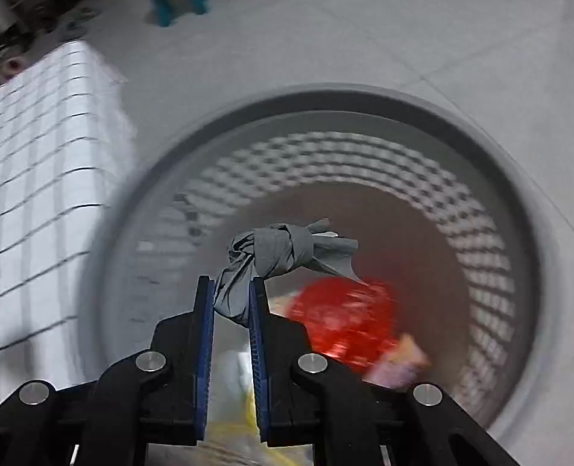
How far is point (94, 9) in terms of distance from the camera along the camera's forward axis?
1.679 metres

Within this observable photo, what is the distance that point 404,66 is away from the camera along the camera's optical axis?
912mm

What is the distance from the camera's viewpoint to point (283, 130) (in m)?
0.263

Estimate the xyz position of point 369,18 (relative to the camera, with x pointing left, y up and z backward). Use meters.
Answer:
(-0.301, 0.698, -1.065)

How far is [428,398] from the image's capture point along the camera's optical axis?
70mm

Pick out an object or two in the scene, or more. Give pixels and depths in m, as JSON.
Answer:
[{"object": "knotted grey scrap", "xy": [275, 255], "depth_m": 0.134}, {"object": "cloth", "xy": [14, 169], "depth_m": 0.303}]

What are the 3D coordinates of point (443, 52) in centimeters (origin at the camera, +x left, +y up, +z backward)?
(-47.5, 50.5, -91.8)

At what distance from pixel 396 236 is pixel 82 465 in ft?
0.932

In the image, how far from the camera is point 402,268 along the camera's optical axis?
0.306 meters

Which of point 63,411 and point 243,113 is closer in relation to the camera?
point 63,411

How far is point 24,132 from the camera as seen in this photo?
336 mm

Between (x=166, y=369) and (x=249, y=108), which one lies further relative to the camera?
(x=249, y=108)

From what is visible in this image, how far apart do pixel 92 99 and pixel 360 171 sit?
1.007 ft

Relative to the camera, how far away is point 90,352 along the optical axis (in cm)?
16.0

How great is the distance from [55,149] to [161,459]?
0.300 m

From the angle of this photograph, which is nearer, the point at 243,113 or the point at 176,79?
the point at 243,113

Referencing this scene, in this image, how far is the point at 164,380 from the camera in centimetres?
7.4

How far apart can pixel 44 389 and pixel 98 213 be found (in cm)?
22.3
